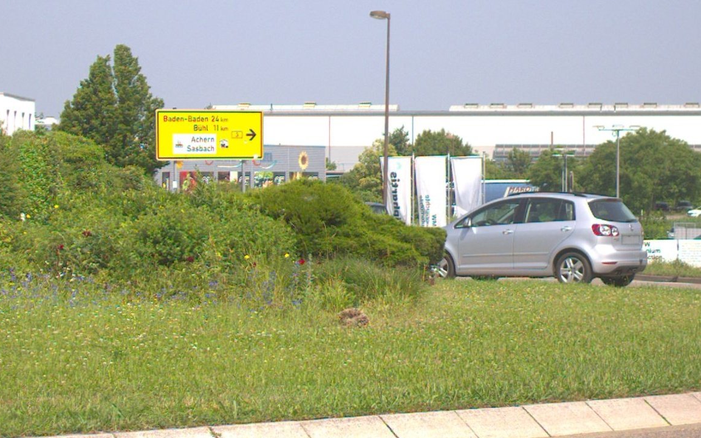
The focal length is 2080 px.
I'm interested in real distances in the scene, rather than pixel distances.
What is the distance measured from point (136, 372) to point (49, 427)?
228 cm

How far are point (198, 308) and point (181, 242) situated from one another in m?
2.72

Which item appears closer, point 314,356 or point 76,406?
point 76,406

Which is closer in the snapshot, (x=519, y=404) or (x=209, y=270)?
(x=519, y=404)

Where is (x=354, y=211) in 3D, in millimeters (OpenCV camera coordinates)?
(49, -97, 25542)

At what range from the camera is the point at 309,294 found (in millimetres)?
17643

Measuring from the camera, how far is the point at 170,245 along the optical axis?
17.9m

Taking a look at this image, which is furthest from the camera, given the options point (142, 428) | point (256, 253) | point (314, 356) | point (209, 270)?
point (256, 253)

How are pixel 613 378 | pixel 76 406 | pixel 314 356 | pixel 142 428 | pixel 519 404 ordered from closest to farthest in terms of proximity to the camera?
1. pixel 142 428
2. pixel 76 406
3. pixel 519 404
4. pixel 613 378
5. pixel 314 356

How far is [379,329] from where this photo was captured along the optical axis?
15.3m

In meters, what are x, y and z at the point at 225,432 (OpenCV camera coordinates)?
(-0.60, 1.00, 9.88)

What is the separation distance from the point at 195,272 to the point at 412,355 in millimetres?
4137

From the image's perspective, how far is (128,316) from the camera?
14.7m

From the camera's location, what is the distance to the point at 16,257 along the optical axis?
666 inches

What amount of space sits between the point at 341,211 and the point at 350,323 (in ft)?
32.2

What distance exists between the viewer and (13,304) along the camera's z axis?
14.4 metres

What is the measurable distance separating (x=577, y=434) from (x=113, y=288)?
5.57 metres

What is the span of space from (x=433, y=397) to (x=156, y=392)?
1481 mm

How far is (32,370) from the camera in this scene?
11714 millimetres

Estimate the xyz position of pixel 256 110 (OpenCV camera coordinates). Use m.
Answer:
(-2.11, -2.41, 46.35)

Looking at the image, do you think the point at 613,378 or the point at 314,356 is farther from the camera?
the point at 314,356

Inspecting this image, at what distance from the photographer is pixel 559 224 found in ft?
113

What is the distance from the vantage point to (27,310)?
1428cm
